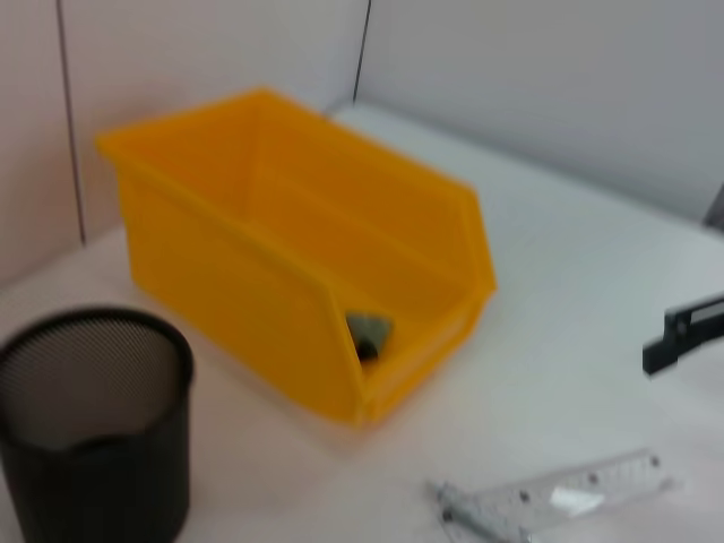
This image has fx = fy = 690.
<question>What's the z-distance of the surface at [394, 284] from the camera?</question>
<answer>483 millimeters.</answer>
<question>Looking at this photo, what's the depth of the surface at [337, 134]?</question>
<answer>466 millimeters.</answer>
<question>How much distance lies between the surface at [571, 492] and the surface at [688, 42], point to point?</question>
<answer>454 millimeters.</answer>
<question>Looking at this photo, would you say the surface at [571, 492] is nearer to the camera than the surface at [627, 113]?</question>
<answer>Yes.</answer>
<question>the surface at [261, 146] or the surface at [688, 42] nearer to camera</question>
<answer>The surface at [261, 146].</answer>
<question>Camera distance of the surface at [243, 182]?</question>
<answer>526 millimeters.</answer>
